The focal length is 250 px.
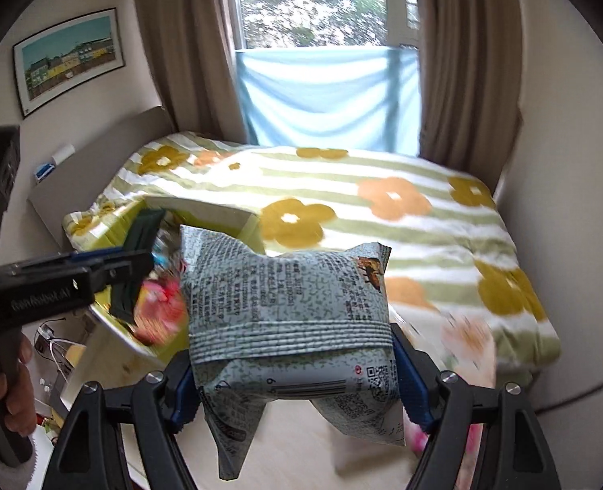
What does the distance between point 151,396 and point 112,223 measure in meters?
0.487

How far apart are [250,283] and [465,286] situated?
62.5 cm

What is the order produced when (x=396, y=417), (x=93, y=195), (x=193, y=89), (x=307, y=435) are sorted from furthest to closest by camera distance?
(x=193, y=89), (x=93, y=195), (x=307, y=435), (x=396, y=417)

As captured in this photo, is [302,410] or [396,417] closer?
[396,417]

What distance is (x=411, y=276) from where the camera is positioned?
582 mm

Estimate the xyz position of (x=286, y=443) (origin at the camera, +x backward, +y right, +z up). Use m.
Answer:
(-0.232, -0.018, -0.245)

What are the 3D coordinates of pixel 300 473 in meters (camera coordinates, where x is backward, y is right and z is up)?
(-0.201, -0.001, -0.273)

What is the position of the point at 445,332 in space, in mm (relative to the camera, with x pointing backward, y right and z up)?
(-321, 226, -133)

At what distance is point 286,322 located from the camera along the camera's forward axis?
0.073 metres

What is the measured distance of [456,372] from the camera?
0.893 ft

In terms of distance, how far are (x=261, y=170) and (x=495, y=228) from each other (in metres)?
1.012

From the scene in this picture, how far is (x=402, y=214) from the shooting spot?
81.3 cm

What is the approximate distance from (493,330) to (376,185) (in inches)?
27.31

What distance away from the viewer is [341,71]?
1.129 meters

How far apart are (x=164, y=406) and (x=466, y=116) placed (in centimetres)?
144.0

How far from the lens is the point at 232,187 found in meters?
1.017

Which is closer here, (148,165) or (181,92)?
(148,165)

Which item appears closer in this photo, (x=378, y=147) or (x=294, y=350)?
(x=294, y=350)

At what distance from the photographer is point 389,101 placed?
116.7 cm

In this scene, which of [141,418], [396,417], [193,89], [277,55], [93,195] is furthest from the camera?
[193,89]

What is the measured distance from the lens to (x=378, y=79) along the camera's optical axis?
1.103 m

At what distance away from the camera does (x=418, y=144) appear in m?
1.233

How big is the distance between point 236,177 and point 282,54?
2.773ft
